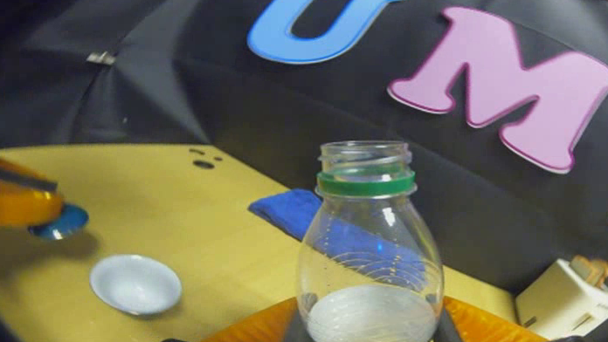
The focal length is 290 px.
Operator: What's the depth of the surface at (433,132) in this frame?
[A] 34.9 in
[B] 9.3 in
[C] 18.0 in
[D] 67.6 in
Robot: [C]
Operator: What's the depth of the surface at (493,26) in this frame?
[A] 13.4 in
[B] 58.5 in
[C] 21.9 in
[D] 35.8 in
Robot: [A]
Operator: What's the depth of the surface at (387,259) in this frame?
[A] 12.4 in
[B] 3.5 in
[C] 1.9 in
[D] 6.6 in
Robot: [B]
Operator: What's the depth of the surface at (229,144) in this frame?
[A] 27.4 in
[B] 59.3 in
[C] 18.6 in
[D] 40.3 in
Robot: [A]
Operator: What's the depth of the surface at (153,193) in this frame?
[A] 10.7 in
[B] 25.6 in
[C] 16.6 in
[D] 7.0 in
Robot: [C]
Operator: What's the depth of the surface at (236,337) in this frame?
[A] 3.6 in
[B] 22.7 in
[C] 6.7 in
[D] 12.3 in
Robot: [A]
